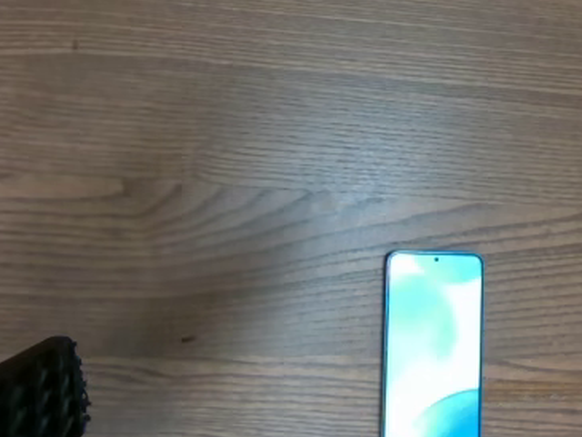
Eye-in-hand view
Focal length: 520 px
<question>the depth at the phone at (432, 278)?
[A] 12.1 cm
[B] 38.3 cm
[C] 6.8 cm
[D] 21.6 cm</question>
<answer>[B] 38.3 cm</answer>
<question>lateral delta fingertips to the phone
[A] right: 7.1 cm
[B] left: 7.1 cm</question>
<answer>[A] right: 7.1 cm</answer>
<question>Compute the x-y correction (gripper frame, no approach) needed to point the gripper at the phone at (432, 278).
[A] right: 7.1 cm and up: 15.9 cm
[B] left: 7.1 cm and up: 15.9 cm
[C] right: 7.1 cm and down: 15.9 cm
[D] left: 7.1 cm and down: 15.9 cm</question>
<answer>[C] right: 7.1 cm and down: 15.9 cm</answer>
